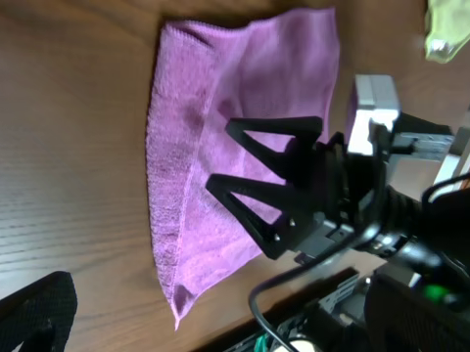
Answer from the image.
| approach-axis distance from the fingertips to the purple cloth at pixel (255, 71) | 25 cm |
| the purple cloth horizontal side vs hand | right |
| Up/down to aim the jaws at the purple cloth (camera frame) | up |
